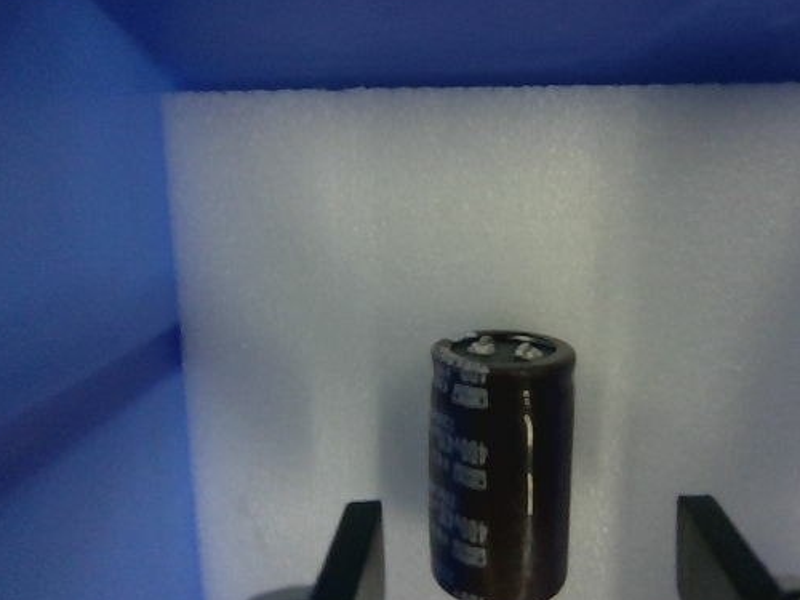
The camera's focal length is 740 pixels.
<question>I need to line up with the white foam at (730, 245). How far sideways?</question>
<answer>For the white foam: 52 mm right.</answer>
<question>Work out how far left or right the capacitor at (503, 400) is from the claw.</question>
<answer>Estimate: 6 mm left.</answer>
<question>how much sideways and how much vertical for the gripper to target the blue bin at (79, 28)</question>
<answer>90 mm left and 106 mm up should do it.</answer>
